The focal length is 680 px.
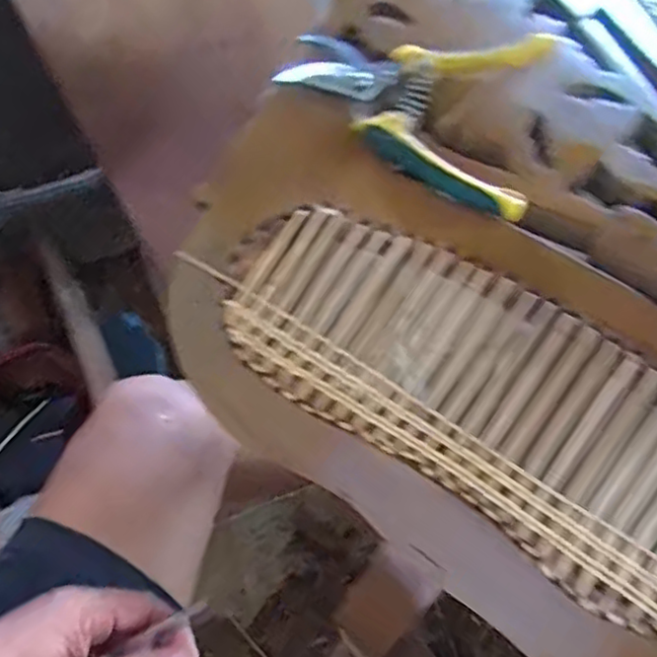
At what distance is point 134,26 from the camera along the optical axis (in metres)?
0.75

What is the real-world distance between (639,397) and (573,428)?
4.2cm

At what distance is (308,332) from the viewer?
0.45 meters

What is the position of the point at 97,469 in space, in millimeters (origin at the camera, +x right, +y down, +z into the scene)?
(-169, 103, 498)

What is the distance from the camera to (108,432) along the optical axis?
0.51 metres

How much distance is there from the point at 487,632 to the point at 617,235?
57.5 centimetres

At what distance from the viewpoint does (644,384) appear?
0.40 m

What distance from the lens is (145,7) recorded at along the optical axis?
737 millimetres

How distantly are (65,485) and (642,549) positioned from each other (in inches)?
15.14

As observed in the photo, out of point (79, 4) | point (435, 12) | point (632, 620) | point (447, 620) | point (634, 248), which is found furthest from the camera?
point (447, 620)

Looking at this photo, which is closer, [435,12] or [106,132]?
[435,12]

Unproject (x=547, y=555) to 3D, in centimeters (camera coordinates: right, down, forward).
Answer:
(12.6, 13.1, 39.1)

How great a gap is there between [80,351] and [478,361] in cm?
71.2

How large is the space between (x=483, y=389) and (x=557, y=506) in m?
0.08

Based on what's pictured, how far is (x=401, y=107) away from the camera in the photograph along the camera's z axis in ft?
1.49

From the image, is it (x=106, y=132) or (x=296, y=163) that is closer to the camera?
(x=296, y=163)

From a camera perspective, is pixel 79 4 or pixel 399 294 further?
pixel 79 4

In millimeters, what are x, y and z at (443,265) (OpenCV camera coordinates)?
(73, -40, 434)

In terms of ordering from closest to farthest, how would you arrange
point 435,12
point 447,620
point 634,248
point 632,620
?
point 632,620 < point 634,248 < point 435,12 < point 447,620

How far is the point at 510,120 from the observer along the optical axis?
46.8 centimetres

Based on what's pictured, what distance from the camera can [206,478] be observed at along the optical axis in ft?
1.78

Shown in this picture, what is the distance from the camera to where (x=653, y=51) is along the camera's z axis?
50.6 cm

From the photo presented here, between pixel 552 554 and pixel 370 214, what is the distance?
237mm
